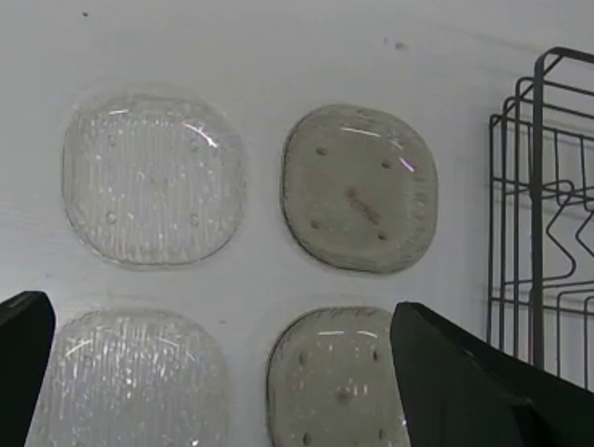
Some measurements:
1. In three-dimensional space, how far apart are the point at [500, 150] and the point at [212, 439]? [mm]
They're about 377 mm apart.
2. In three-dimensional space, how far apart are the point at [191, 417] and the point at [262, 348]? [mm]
They're about 77 mm apart.
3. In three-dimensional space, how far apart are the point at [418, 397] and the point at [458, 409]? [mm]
They're about 24 mm apart.
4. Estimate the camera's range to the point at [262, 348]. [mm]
The camera is 499 mm from the point at [262, 348].
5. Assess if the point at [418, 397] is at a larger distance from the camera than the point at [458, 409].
Yes
